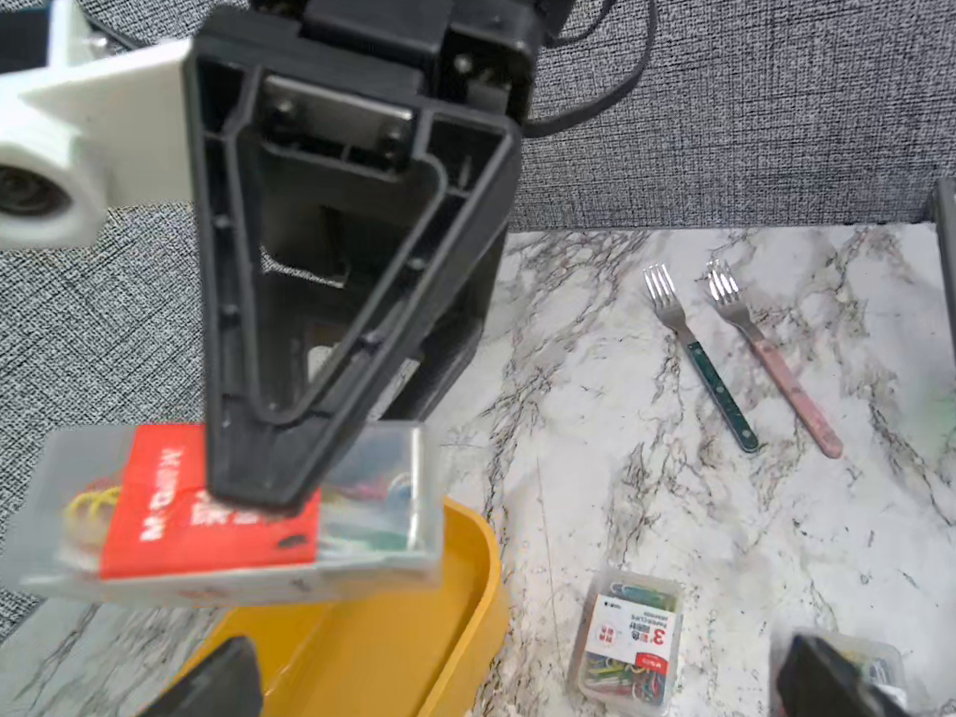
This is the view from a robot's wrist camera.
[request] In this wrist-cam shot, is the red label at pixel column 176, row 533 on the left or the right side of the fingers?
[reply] From what I can see, left.
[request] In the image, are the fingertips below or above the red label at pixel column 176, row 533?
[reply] The fingertips appear below the red label at pixel column 176, row 533 in the image.
